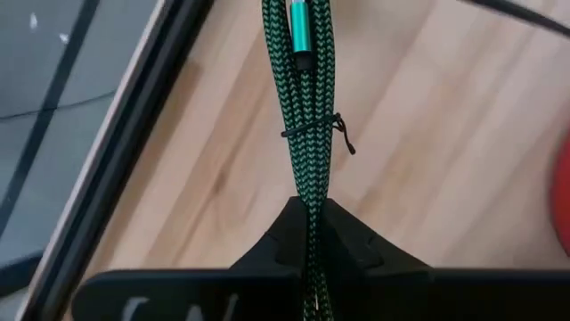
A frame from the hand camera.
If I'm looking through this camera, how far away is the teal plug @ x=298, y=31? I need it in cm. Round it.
9
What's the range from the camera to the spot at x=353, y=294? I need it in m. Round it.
0.07
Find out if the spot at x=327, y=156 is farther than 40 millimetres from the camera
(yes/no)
Yes
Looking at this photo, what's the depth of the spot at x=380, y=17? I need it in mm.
161
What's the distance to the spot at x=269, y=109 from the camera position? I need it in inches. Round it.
7
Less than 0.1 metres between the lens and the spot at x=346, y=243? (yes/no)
Yes
